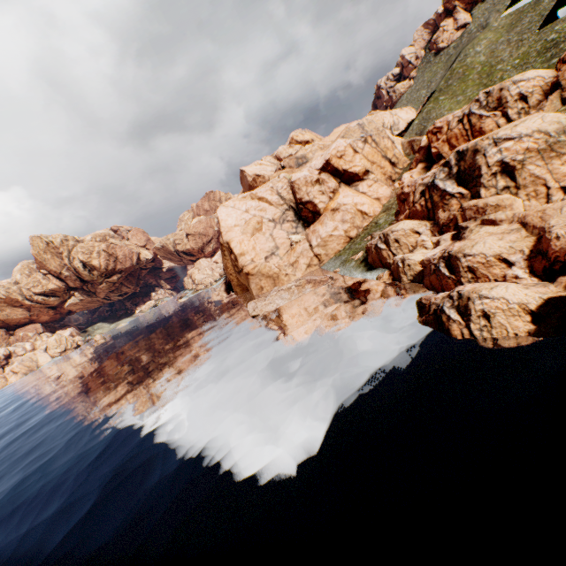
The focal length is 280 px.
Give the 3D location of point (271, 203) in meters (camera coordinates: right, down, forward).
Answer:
(-2.66, -17.65, 63.09)

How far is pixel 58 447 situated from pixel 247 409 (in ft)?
71.7

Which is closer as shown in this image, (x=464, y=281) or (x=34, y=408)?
(x=464, y=281)

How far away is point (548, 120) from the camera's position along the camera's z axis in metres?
22.6

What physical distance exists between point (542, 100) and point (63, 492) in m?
68.0

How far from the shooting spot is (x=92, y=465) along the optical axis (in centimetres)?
2108

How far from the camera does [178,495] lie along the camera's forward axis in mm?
14422

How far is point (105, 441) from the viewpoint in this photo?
23781mm

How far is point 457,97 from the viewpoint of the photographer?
218 feet

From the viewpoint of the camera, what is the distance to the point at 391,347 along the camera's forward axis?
60.3ft

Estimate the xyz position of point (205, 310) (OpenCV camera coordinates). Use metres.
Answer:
(-17.23, 6.20, 63.00)

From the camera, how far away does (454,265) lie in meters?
20.5

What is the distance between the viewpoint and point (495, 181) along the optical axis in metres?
23.5

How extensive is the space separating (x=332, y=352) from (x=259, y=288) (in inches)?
1338

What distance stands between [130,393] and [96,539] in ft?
66.4

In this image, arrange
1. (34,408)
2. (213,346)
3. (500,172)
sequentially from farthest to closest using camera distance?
1. (34,408)
2. (213,346)
3. (500,172)

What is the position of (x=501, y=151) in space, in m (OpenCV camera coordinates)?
(18.08, -10.85, 23.38)

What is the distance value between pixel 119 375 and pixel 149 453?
28305mm

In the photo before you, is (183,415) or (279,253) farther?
(279,253)

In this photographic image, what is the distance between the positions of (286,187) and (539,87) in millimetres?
42840

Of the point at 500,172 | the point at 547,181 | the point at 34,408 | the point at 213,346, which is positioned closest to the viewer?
the point at 547,181

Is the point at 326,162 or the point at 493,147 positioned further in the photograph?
the point at 326,162

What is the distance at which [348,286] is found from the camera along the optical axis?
1339 inches
